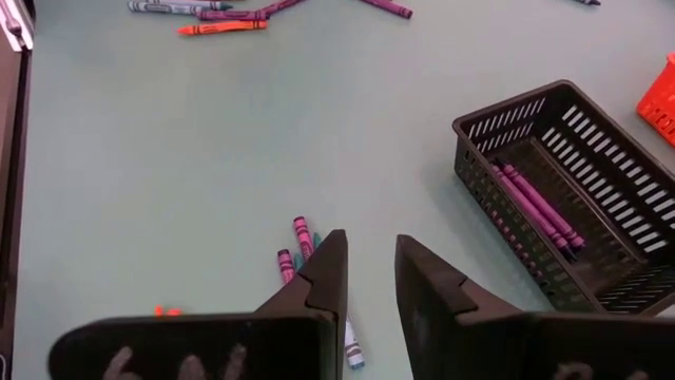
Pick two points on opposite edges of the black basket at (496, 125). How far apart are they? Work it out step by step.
Real span ≈ 11.0 cm
Opposite edges: (512, 249), (647, 150)
Apparent span = √((647 − 512)² + (249 − 150)²) = 167 px
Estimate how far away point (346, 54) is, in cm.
34.1
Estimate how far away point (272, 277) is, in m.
0.228
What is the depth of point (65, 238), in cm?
23.5
